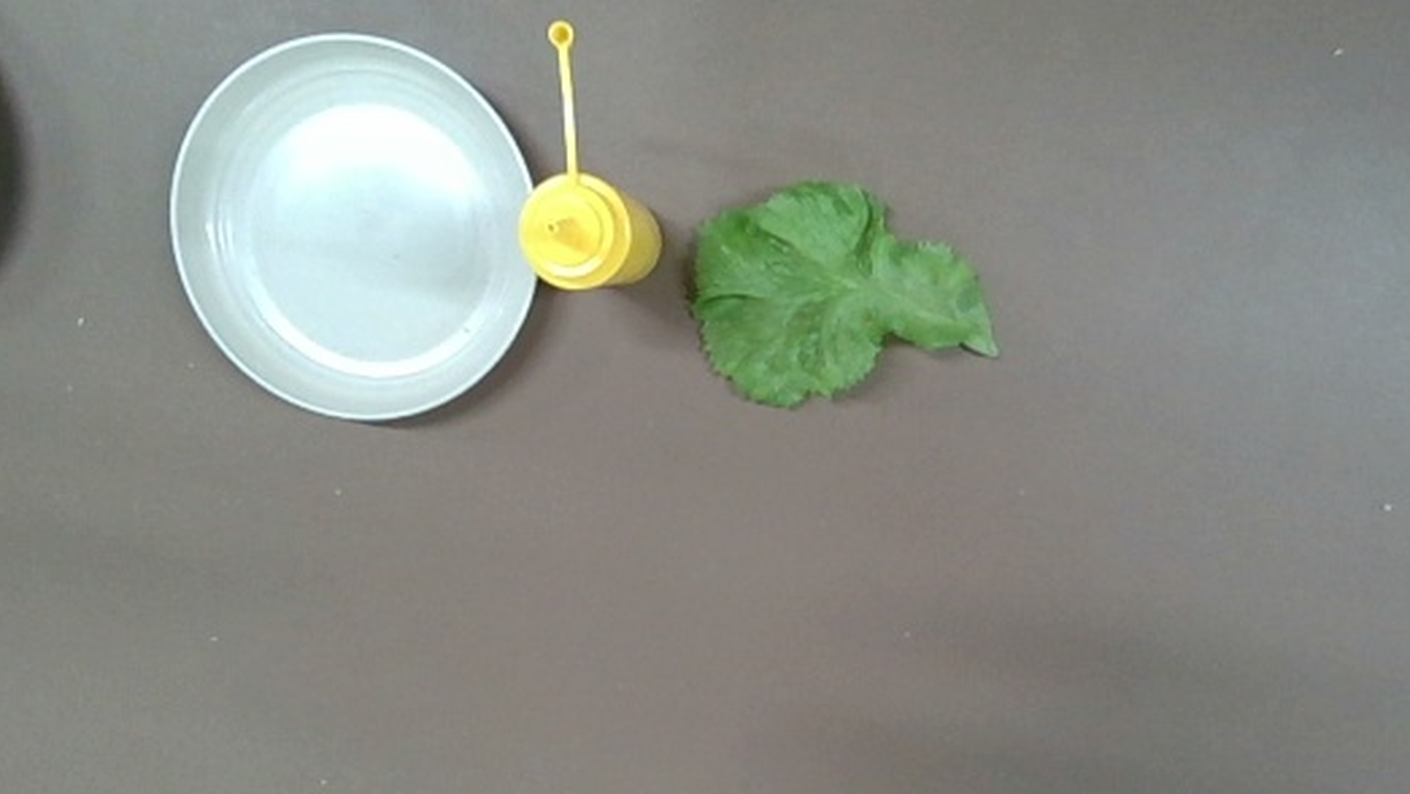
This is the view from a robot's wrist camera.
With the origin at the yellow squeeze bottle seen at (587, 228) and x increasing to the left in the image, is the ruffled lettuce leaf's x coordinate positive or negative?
negative
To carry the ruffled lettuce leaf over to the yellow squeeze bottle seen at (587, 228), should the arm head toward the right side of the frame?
no
